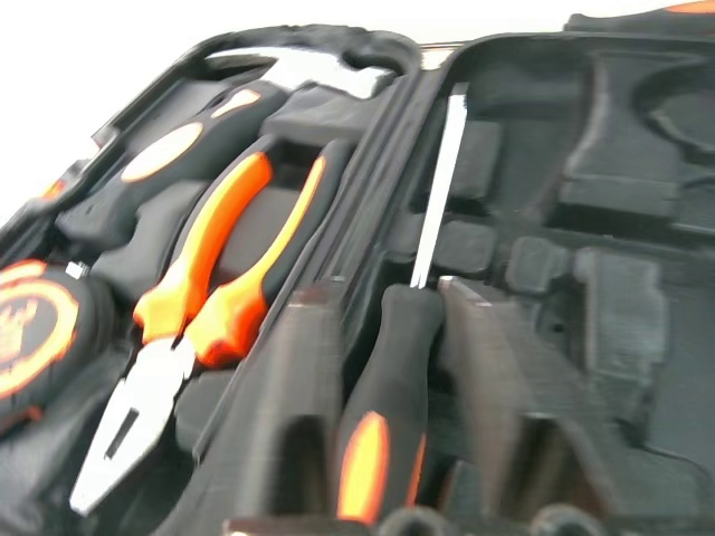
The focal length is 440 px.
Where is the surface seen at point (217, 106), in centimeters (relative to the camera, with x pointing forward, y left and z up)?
(21.1, 6.9, 7.9)

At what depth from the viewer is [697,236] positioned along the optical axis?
140 mm

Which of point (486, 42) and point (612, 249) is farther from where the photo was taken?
point (486, 42)

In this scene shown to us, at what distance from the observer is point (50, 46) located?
0.377m

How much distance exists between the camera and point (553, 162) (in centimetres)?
16.7

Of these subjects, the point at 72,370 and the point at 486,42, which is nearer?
the point at 72,370

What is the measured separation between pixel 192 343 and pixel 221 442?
0.077m

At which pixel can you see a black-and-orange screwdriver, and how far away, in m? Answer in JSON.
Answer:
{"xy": [387, 379], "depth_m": 0.115}

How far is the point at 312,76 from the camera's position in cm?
21.9

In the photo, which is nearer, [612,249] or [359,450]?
[359,450]

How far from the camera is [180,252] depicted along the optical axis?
15.7cm

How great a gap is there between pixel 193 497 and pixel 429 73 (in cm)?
19.0

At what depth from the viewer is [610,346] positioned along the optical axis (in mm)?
113

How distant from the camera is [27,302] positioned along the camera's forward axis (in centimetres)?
15.1

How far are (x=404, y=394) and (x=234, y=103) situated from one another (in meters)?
0.163

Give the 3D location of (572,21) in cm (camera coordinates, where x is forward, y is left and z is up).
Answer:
(21.4, -10.5, 12.3)

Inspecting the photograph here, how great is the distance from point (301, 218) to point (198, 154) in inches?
2.66

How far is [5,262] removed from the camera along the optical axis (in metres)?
0.171
